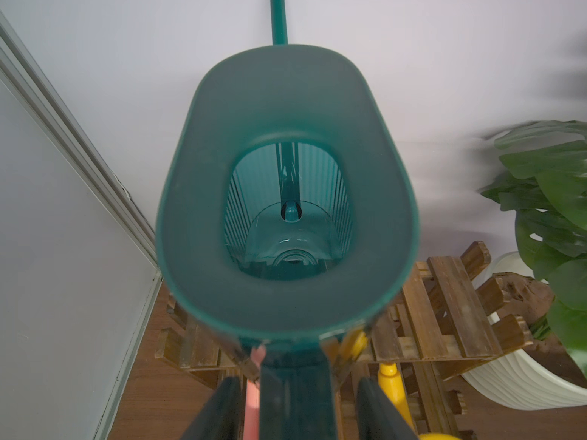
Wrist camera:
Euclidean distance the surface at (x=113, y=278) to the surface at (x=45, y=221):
0.164 meters
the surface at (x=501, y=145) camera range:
0.312 meters
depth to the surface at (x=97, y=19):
0.294 meters
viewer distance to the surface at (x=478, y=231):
0.472 meters
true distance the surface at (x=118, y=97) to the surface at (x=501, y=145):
0.494 meters
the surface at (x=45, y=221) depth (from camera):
0.351 meters
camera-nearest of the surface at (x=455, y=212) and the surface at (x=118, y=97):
the surface at (x=118, y=97)
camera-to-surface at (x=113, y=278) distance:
0.478 meters
